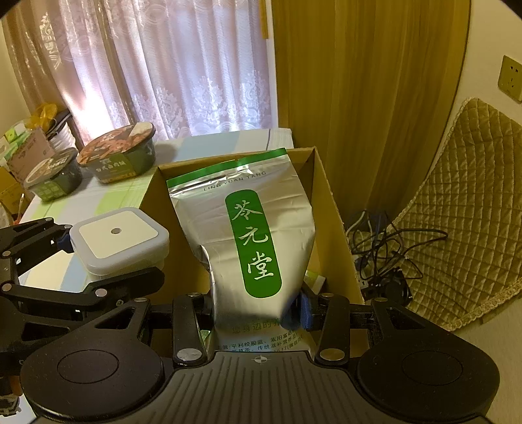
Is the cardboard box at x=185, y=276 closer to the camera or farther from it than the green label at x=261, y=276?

farther

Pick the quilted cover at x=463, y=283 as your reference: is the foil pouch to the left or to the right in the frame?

left

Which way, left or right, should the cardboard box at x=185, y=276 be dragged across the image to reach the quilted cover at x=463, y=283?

right

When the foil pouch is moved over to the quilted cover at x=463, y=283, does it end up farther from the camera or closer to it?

farther

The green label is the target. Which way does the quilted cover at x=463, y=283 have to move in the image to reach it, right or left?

left

